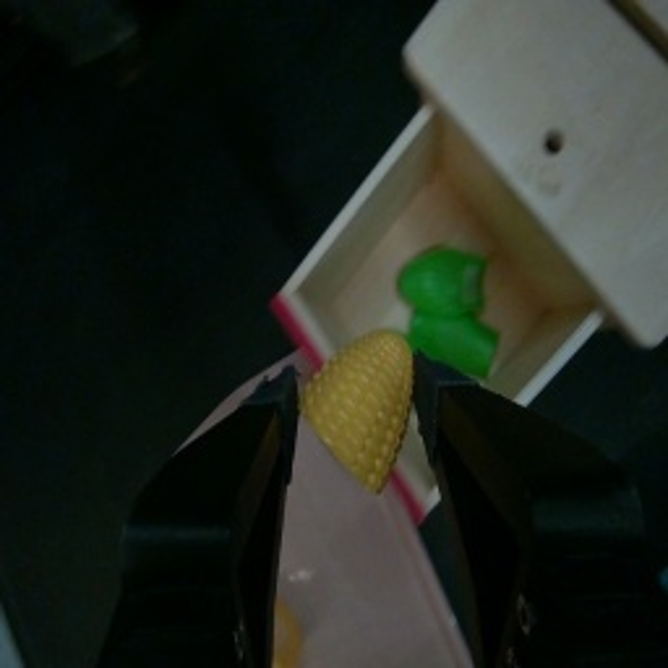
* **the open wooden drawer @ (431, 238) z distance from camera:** 11.1 inches
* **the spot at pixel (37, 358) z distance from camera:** 13.5 inches
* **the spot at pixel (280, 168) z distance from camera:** 12.2 inches
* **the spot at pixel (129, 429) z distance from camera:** 12.8 inches
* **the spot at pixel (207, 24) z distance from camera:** 12.8 inches
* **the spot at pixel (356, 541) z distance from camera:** 11.5 inches
